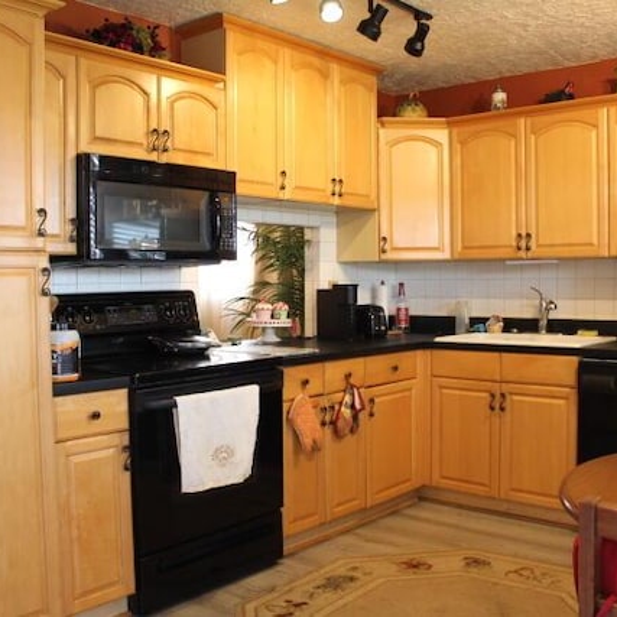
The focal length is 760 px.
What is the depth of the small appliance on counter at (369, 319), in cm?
434.0
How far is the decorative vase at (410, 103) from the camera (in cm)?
446.9
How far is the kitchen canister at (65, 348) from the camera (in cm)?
262.5
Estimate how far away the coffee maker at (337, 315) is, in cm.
424.6
